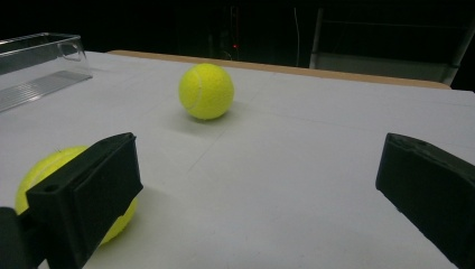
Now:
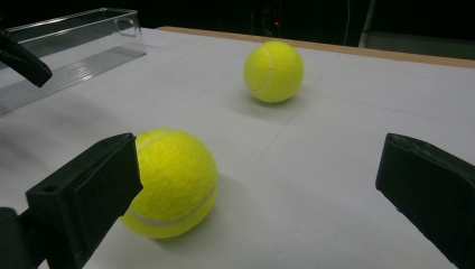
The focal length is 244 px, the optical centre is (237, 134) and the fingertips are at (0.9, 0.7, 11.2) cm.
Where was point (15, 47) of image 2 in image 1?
out of view
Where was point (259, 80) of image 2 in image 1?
[191, 98]
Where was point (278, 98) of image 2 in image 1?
[211, 114]
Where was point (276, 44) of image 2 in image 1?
[205, 66]
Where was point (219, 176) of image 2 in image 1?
[147, 190]
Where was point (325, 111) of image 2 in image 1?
[255, 125]
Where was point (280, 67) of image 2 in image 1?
[209, 87]
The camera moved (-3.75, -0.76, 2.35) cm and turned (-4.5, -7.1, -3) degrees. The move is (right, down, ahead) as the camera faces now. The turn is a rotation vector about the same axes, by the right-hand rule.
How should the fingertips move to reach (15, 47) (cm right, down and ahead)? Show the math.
In image 1: out of view, so can't triangulate
Depth by eye ≈ 22.1 cm
Right of the camera = (x - centre x) · depth / focal length = (15 - 237) · 22.1 / 244 = -20.1 cm
Down from the camera = (y - centre y) · depth / focal length = (47 - 134) · 22.1 / 244 = -7.9 cm
Offset = (right, down, depth) - fingertips = (-20.1, -7.9, 22.1) - (0.9, 0.7, 11.2) = (-21.0, -8.6, 10.9) cm
Between the fingers? no
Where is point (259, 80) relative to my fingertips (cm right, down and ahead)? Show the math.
In image 1: (191, 98)
Lens distortion: small
With the camera's turn undone = (191, 98) rotated by (4.5, 7.1, 3) degrees = (224, 77)
Parallax in x = 224 - 259 = -35 px
Pixels from centre = 224 - 237 = -13 px
Depth = (focal length · move right - pixels from centre · move ahead) / parallax = (244 · (-3.75) - (-13) · 2.35) / (-35) = (-915 - (-30.55)) / (-35) = -884.45 / (-35) = 25.3 cm
Right of the camera = (x - centre x) · depth / focal length = (259 - 237) · 25.3 / 244 = 2.3 cm
Down from the camera = (y - centre y) · depth / focal length = (80 - 134) · 25.3 / 244 = -5.6 cm
Offset = (right, down, depth) - fingertips = (2.3, -5.6, 25.3) - (0.9, 0.7, 11.2) = (1.4, -6.3, 14.1) cm
Between the fingers? no
